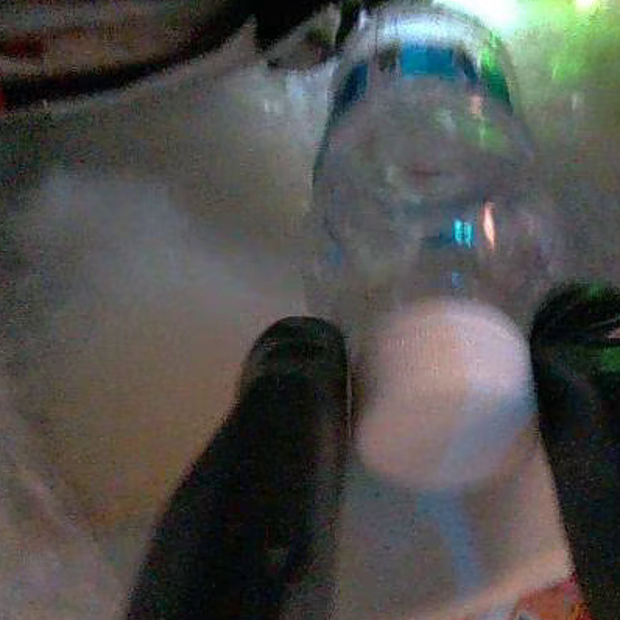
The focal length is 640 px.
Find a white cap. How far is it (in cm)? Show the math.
Location: (446, 421)
Endpoints: (446, 299), (446, 488)
Span in the image = 488 - 299 = 189 px
True span ≈ 2.8 cm
Distance from the camera = focal length × true span / span in the image = 640 × 2.8 / 189 = 9.5 cm
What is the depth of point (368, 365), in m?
0.09
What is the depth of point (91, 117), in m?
0.27
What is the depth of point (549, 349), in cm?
9.2
